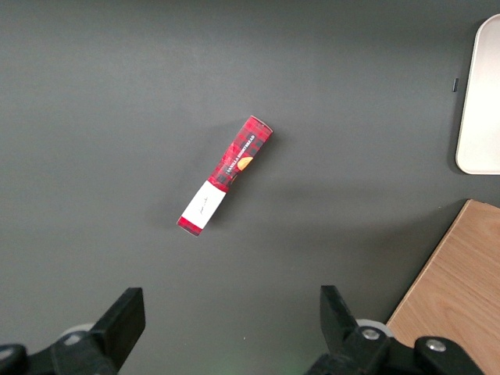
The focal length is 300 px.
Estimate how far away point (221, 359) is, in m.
0.660
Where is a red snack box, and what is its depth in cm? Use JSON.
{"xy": [225, 176], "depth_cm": 47.6}
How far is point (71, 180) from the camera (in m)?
0.556
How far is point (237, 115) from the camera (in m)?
0.529
